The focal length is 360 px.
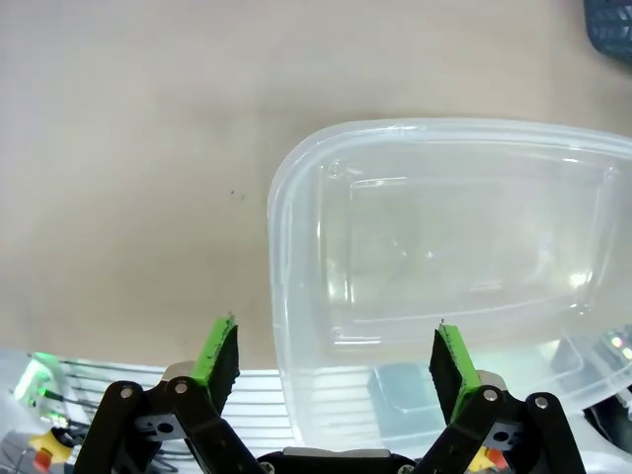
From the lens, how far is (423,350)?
0.29 m

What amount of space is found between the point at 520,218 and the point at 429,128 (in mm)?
108

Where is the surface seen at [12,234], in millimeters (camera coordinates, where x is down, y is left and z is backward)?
(-7, 262, -229)

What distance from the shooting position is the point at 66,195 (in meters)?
0.22

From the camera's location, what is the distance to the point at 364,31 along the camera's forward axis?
0.20m

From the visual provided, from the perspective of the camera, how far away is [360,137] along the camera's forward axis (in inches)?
8.80

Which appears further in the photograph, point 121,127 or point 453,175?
point 453,175

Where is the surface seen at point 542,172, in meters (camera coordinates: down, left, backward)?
(-0.055, -0.179, -0.240)

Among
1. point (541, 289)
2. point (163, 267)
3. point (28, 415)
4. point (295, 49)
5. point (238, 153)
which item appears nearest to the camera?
point (295, 49)

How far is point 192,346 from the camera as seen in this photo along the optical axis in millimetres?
280

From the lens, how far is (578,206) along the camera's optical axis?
0.25m

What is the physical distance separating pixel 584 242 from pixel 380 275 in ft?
0.67

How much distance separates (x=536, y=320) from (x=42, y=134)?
450mm

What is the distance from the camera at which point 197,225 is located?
0.786 ft

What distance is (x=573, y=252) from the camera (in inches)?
10.59

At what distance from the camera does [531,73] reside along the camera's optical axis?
0.687 feet

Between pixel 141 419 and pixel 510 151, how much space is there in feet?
0.89

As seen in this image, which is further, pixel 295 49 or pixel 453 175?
pixel 453 175

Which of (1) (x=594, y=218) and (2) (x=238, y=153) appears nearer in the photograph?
(2) (x=238, y=153)

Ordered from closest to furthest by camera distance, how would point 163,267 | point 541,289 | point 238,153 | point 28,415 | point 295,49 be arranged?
point 295,49, point 238,153, point 163,267, point 541,289, point 28,415

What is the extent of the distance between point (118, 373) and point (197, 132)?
1.376 ft

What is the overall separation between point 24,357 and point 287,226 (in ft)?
1.72

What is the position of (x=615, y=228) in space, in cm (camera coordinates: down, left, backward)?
(-1.4, -29.7, -26.6)
